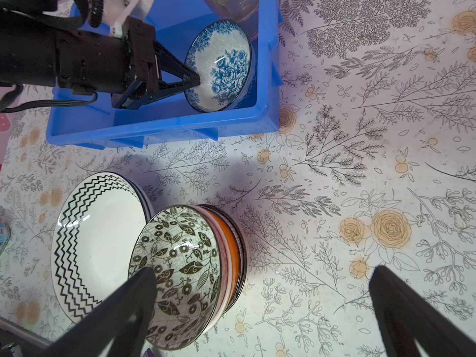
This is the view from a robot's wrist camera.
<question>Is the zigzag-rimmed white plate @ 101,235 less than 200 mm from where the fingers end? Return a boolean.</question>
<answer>False</answer>
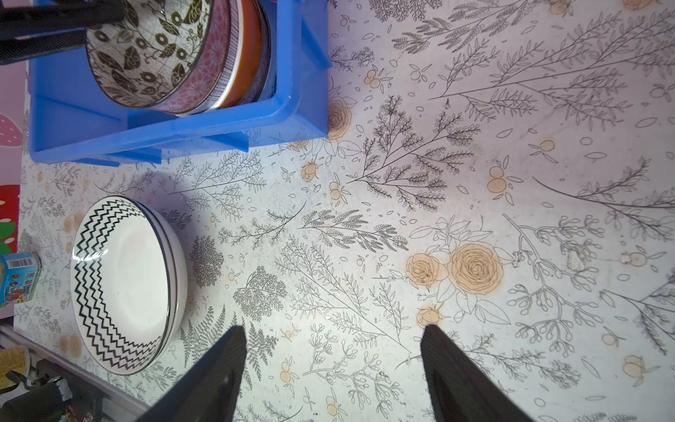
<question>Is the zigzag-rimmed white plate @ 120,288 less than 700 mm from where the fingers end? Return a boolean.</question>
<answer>True</answer>
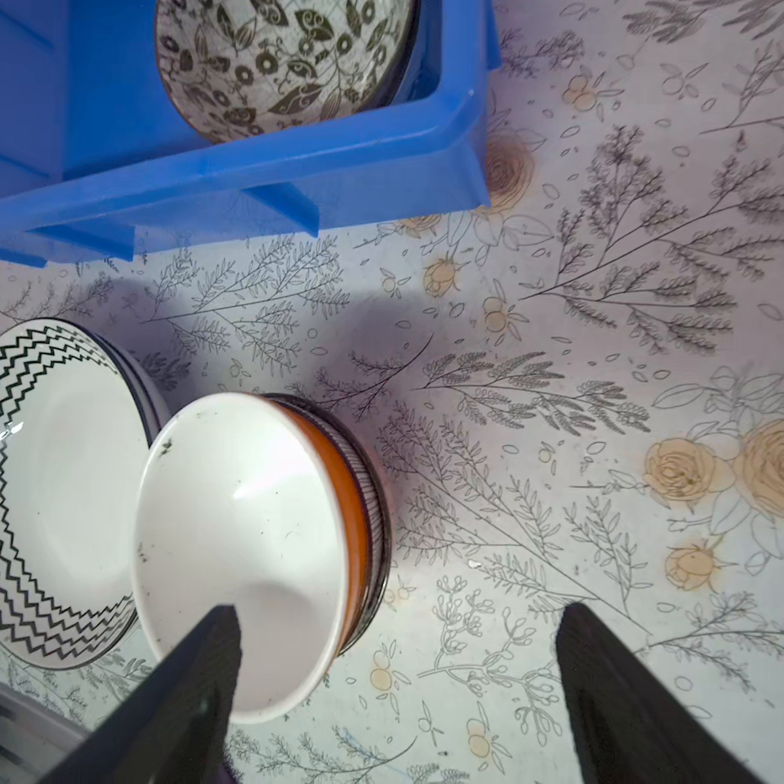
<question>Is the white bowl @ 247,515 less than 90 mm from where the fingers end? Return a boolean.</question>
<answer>False</answer>
